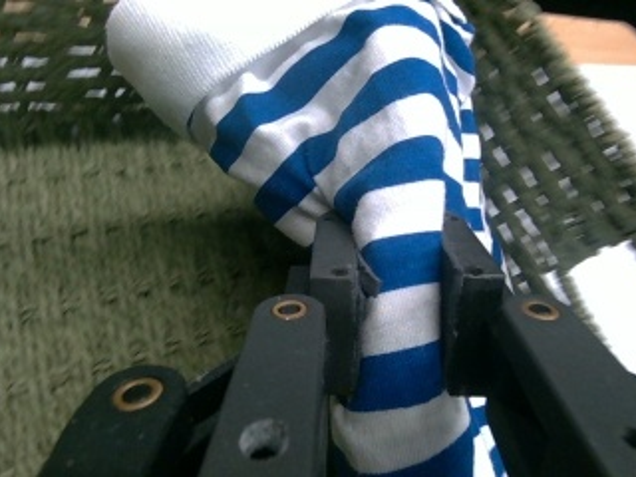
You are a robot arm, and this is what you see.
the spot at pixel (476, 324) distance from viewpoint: 7.9 centimetres.
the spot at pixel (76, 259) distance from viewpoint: 17.6 centimetres.
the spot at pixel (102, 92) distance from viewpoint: 20.0 centimetres.
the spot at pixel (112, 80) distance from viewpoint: 19.5 centimetres.
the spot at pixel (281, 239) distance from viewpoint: 21.0 centimetres.
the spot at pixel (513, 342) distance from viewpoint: 6.7 centimetres.
